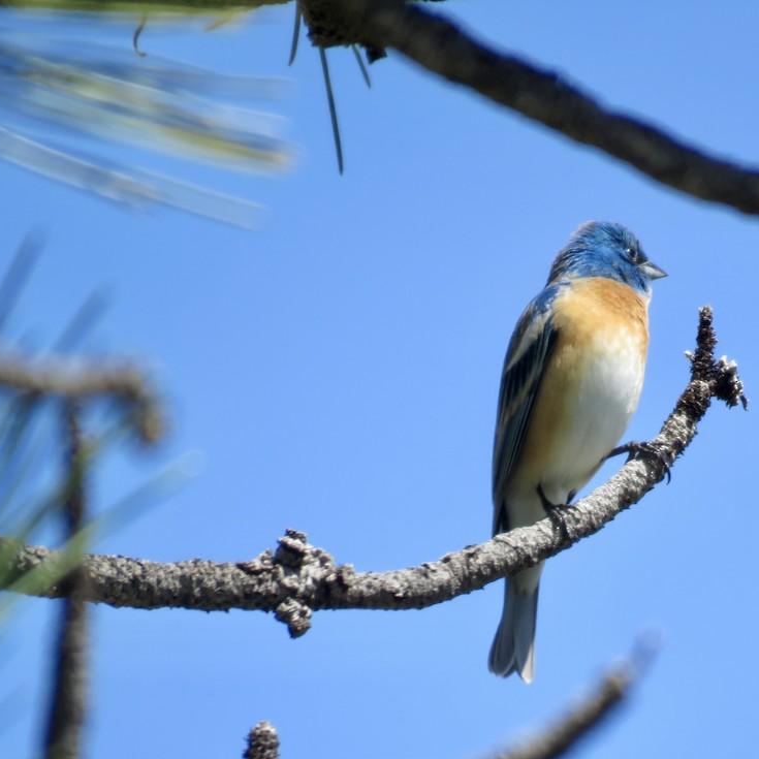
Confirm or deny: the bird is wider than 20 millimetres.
Yes
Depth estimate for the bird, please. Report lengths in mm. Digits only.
550
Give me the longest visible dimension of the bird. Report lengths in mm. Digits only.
132
